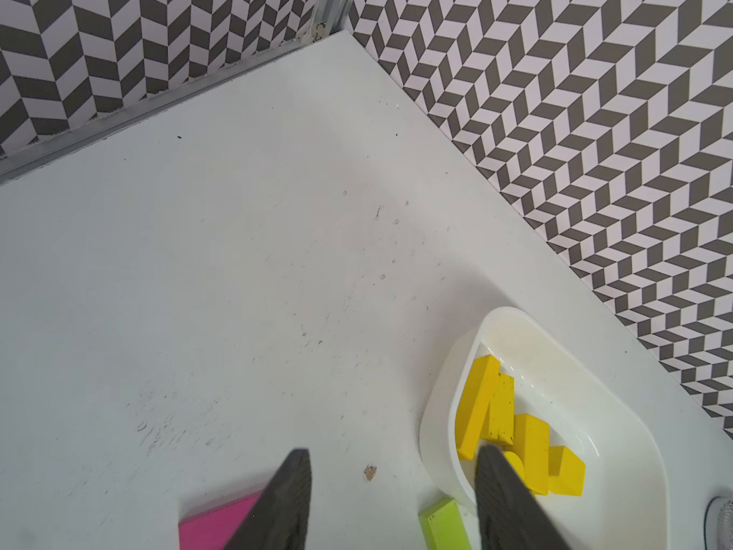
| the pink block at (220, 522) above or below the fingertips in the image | below |
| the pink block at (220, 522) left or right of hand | left |
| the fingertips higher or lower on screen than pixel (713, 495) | higher |
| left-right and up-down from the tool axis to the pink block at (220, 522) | 9.6 cm left, then 15.8 cm down |
